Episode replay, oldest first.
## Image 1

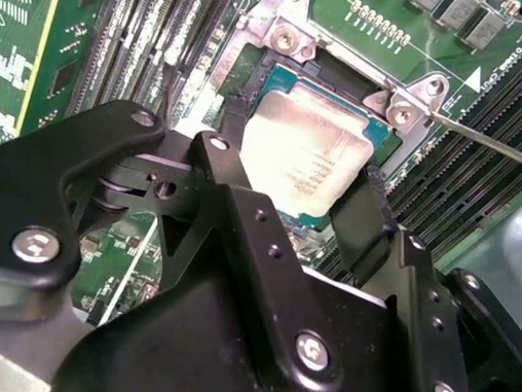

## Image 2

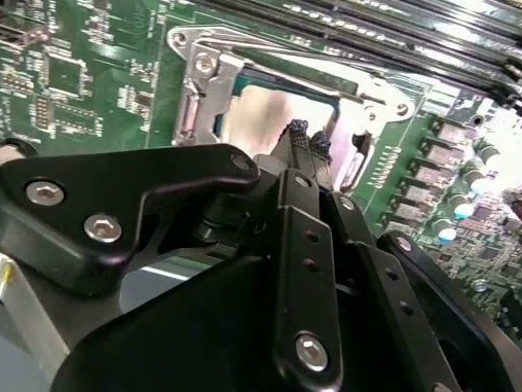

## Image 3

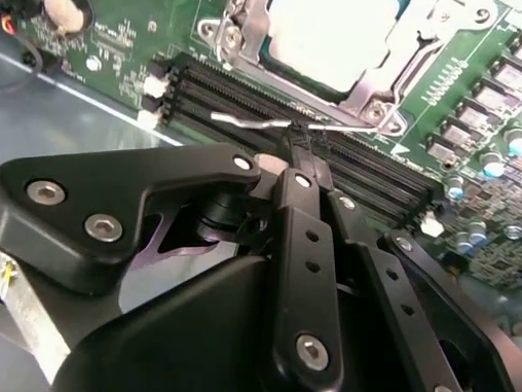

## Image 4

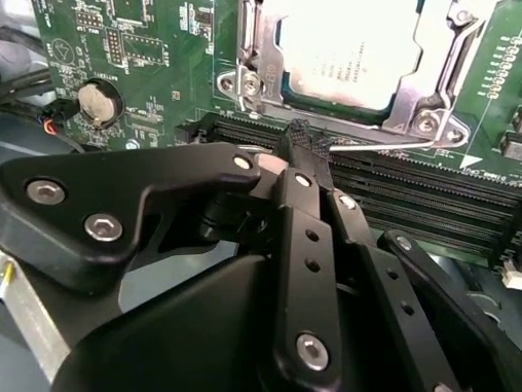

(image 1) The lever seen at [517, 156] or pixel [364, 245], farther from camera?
pixel [364, 245]

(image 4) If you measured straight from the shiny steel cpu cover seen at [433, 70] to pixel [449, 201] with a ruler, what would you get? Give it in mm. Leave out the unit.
58

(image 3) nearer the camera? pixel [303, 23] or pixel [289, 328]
pixel [289, 328]

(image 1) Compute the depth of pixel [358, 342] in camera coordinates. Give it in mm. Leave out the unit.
79

